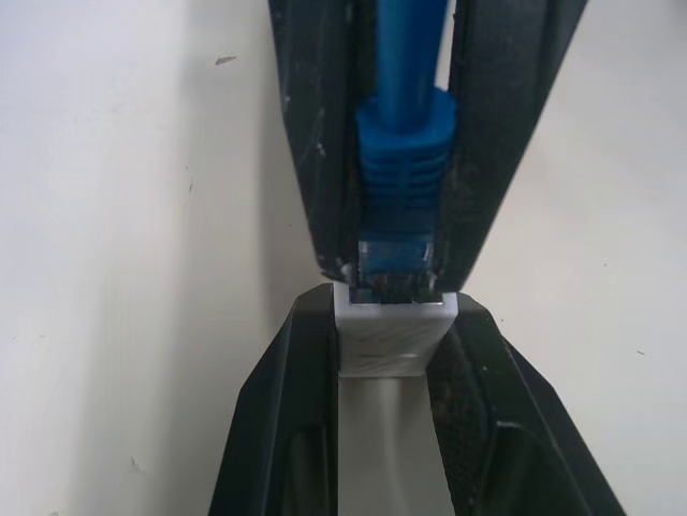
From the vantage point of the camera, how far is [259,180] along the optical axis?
117 mm

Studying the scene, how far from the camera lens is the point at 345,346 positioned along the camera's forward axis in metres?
0.078

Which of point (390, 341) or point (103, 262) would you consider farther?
point (103, 262)

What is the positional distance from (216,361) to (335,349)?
3.6cm

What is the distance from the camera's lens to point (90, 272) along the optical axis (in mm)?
104

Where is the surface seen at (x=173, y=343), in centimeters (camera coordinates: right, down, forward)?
(-3.9, 1.9, 9.7)

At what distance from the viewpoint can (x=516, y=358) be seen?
6.7 cm

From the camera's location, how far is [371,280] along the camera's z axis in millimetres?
65

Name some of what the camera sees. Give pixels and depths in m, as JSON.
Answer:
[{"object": "white coupler", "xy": [394, 341], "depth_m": 0.076}]

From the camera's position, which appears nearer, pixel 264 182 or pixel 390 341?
pixel 390 341

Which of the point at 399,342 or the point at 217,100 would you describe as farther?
the point at 217,100

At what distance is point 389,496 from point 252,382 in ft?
0.136

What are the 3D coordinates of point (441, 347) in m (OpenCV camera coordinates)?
(0.018, 0.016, 0.076)

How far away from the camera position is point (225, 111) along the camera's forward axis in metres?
0.128

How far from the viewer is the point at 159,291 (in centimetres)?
10.3

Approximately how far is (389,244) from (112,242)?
0.267ft

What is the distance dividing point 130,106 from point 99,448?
9.8 cm

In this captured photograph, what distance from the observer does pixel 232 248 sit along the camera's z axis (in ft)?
0.354
